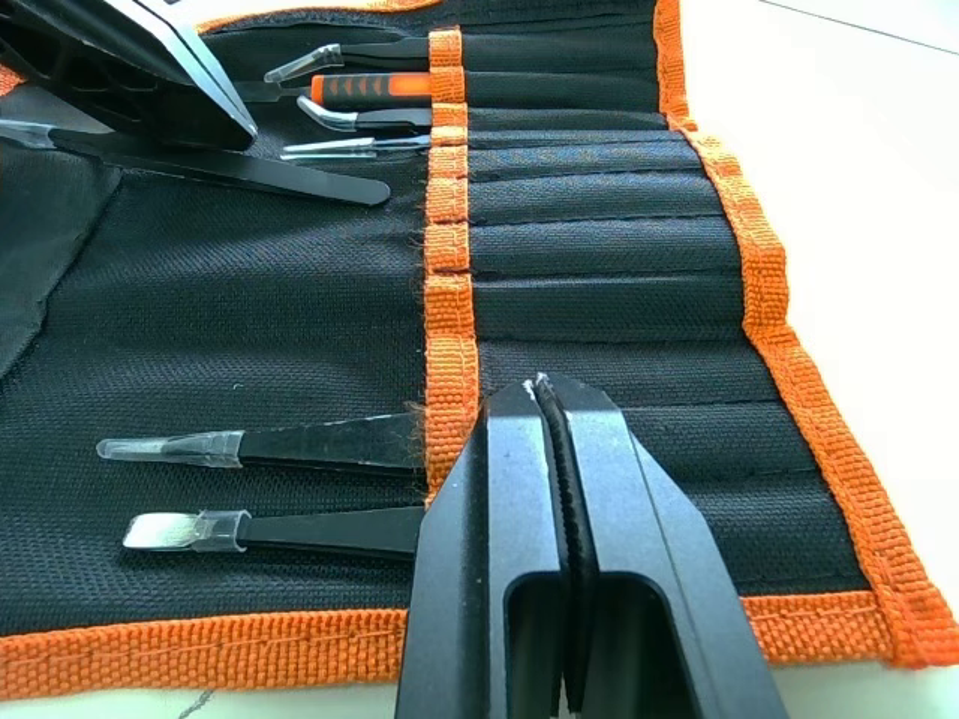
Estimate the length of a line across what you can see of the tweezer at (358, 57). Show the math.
Physical size ~ 4.4 cm
Edge pixels: (284, 64), (427, 52)
Size in pixels = sqrt((427 - 284)**2 + (64 - 52)**2) = 144 px
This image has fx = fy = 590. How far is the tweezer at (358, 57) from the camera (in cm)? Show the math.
Depth = focal length * physical size / size in pixels = 590 * 4.4 / 144 = 18.0 cm
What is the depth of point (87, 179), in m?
0.148
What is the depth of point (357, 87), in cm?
16.8
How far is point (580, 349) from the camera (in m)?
0.117
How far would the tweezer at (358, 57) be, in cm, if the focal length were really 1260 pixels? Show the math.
Depth = focal length * physical size / size in pixels = 1260 * 4.4 / 144 = 38.5 cm
